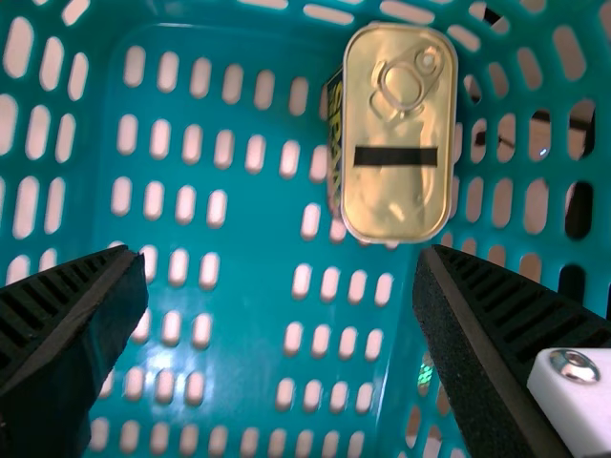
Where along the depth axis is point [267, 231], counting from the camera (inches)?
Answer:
About 8.7 inches from the camera.
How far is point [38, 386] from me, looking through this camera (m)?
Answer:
The camera is 0.065 metres from point [38, 386].
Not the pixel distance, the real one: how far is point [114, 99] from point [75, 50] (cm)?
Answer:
2.8 centimetres
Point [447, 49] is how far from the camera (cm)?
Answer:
The camera is 17.5 centimetres from point [447, 49].
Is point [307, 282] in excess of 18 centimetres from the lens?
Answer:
yes
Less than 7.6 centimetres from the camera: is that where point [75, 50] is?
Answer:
no
